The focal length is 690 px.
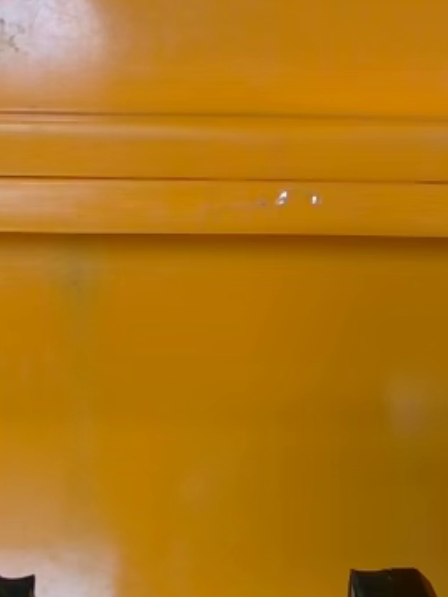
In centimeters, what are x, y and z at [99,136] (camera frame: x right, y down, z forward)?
(-3.4, -4.4, 18.6)

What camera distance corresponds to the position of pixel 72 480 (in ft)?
0.910

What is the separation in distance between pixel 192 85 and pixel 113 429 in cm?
13.5

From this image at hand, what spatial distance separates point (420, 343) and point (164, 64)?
142 mm

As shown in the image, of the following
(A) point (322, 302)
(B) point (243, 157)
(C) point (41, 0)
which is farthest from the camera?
(A) point (322, 302)

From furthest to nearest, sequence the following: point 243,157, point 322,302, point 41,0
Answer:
point 322,302
point 41,0
point 243,157

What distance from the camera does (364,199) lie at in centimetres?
19.2

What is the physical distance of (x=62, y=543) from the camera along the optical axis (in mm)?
283

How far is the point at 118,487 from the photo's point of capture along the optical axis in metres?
0.279

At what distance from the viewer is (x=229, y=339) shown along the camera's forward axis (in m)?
0.266

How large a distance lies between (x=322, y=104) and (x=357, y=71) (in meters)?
0.017

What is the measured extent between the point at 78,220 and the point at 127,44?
0.280 ft

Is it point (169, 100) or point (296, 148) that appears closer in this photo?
point (296, 148)

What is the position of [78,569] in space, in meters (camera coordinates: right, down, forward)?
(-0.060, 0.112, 0.286)

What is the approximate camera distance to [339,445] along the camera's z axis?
0.912ft

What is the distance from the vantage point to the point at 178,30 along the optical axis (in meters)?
0.240

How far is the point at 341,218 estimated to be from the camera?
0.632ft

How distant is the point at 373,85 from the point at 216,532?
185mm

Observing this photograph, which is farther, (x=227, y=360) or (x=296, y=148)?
(x=227, y=360)

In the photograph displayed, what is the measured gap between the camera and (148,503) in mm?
281

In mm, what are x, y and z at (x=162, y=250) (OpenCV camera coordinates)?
(-23, -18, 257)

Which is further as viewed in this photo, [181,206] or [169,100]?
[169,100]

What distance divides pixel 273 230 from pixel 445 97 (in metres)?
0.102
